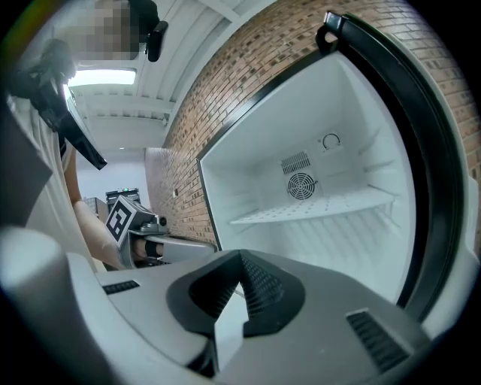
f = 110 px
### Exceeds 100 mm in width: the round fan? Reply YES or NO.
NO

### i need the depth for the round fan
Close to 318 mm.

